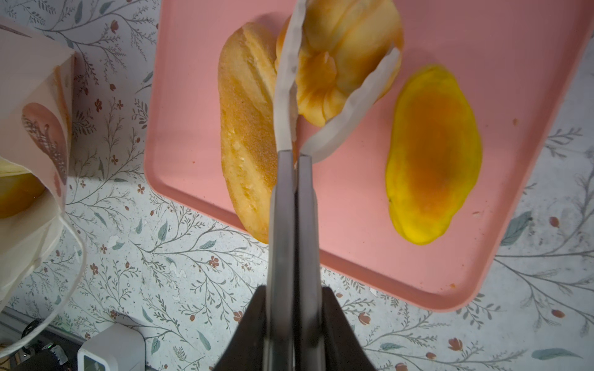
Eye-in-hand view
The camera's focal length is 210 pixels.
- If you stretched a string from pixel 244,253 straight to pixel 324,71, how long would it be?
- Looks like 209 millimetres.
- Looking at this photo, is pixel 202,63 or pixel 80,266 farther from where the picture was taken?
- Pixel 80,266 is further away.
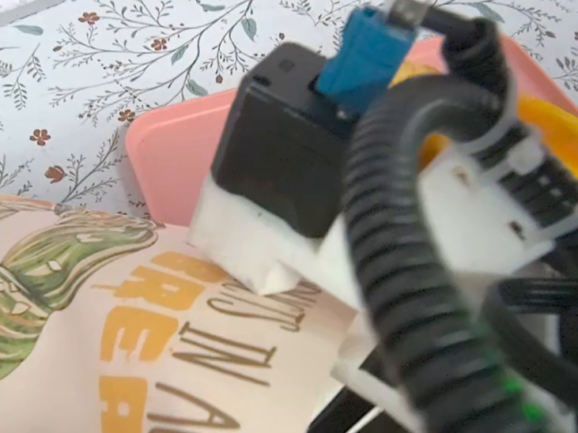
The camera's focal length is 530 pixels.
- If you stretched a string from pixel 218,179 straight to pixel 168,163, how long would it be?
- Looks like 310 millimetres.
- Looking at this photo, is pixel 128,356 or pixel 361,228 farther from where the picture was taken?
- Pixel 128,356 is further away.
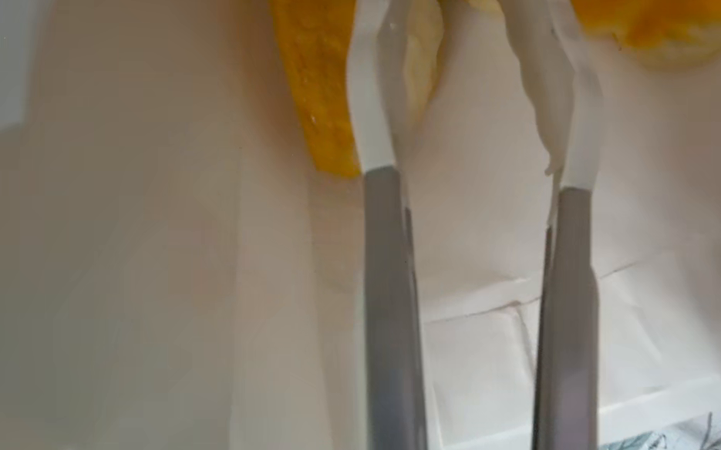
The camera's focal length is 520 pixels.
- If you stretched a string from pixel 569,428 straight to pixel 549,401, how long would it be?
- Looks like 5 millimetres.
- Looking at this photo, is pixel 298,112 or pixel 549,401 farther from where the picture was taken?
- Pixel 298,112 is further away.
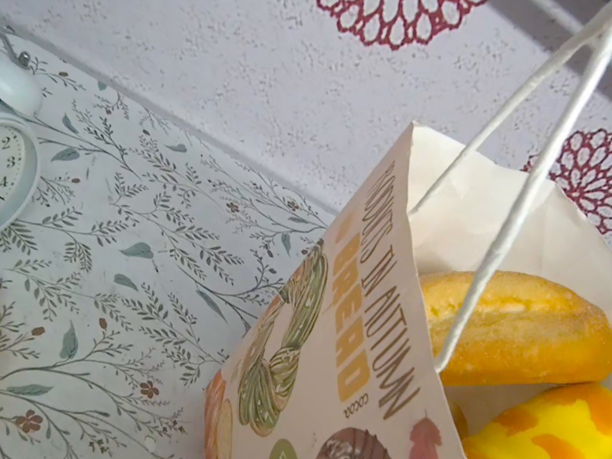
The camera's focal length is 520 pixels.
- If you stretched a string from pixel 98,333 straight to pixel 395,36, how long would it be?
- Looks like 437 millimetres.
- Looking at this photo, is pixel 511,345 or pixel 127,290 farther from where the picture was taken?
- Pixel 127,290 is further away.
